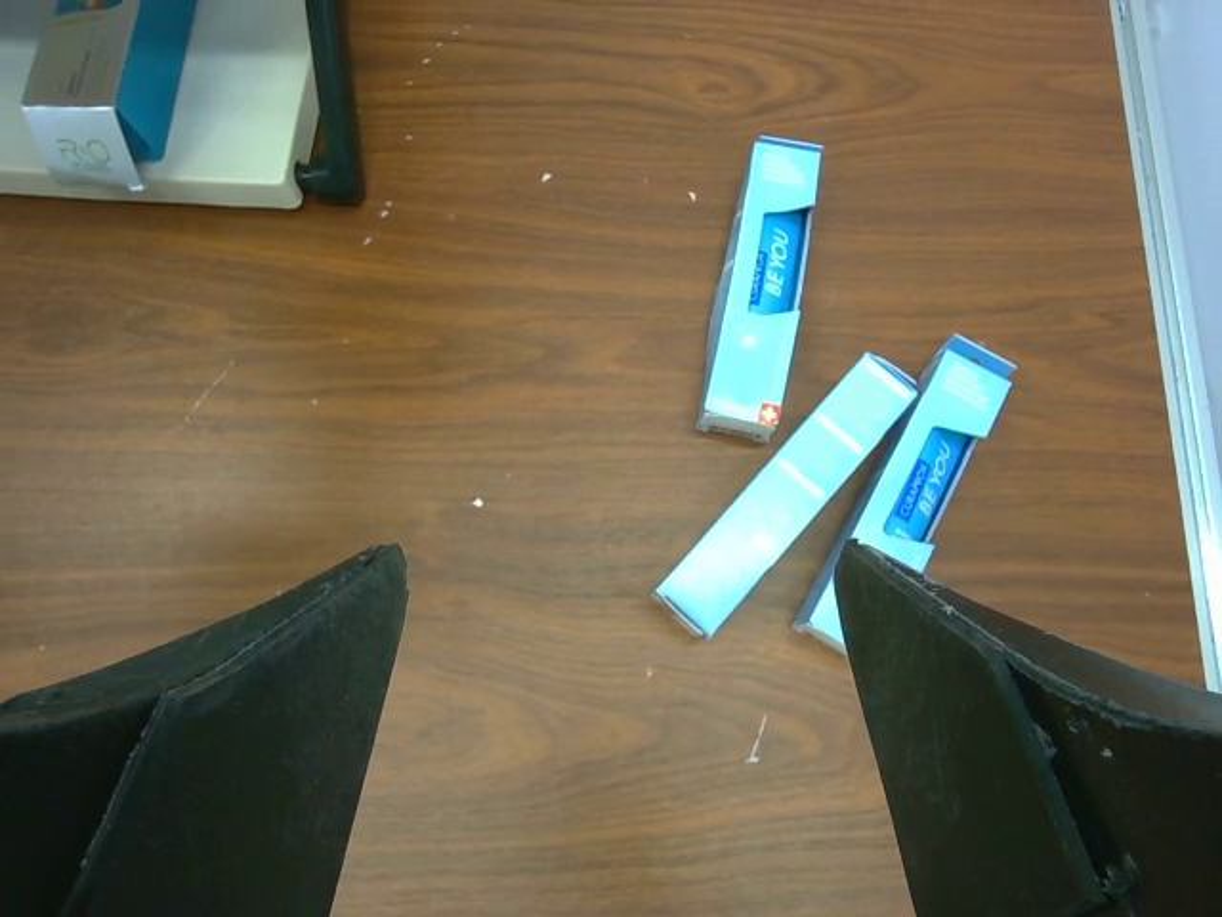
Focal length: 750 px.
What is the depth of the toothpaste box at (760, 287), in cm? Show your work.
Actual span ≈ 4.4 cm
Edge pixels: (721, 281), (800, 295)
Span in pixels = √((800 - 721)² + (295 - 281)²) = 80 px
Distance = focal length × actual span / span in pixels = 750 × 4.4 / 80 = 41.3 cm
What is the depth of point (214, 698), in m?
0.082
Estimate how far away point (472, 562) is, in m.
0.379
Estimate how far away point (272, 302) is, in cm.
41.2
